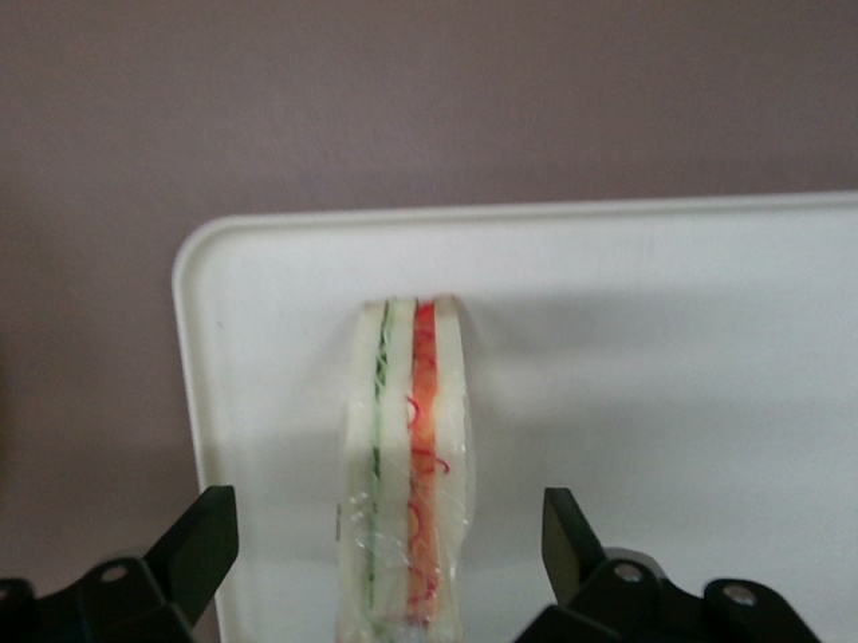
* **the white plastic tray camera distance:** 10.4 inches
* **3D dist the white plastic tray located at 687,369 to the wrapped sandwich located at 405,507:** 6.5 inches
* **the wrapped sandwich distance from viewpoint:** 7.6 inches
